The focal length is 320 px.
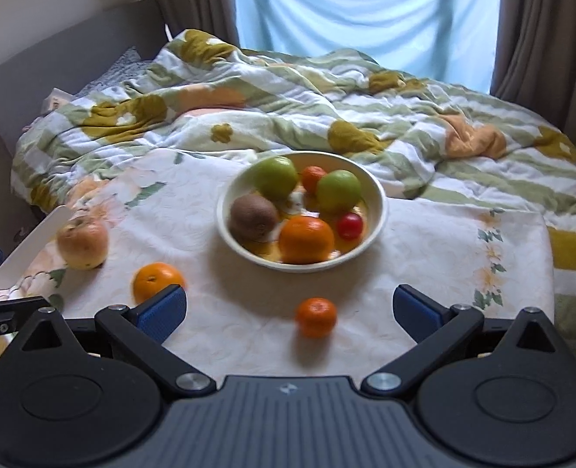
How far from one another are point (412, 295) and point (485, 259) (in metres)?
0.272

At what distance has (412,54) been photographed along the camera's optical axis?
4.048 feet

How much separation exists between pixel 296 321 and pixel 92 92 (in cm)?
120.9

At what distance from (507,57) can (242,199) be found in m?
1.280

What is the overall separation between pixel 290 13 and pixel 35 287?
1560 mm

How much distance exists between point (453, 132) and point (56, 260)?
90.6 cm

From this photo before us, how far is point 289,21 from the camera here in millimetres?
1358

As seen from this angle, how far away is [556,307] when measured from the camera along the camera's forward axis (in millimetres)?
379

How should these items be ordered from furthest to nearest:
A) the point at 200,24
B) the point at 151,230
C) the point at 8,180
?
the point at 200,24, the point at 8,180, the point at 151,230

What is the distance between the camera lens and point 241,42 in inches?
59.71

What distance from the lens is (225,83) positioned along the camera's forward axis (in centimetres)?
93.1

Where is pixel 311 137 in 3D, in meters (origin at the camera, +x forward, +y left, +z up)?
(0.792, -0.061, 0.241)

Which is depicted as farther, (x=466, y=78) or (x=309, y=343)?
(x=466, y=78)

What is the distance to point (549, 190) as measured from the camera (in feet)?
1.996

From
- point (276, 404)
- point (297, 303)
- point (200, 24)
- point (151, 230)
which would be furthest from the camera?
point (200, 24)

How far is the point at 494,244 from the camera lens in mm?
336

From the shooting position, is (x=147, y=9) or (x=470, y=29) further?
(x=147, y=9)

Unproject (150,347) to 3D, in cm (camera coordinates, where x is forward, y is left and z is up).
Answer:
(7.1, 3.3, -2.8)

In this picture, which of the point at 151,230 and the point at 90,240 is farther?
the point at 151,230

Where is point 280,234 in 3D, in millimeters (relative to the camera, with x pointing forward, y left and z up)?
(323, 7, 0)

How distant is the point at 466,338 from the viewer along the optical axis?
0.244ft

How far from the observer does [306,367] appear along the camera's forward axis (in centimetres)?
26.9

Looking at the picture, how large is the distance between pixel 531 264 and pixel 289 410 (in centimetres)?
37.7
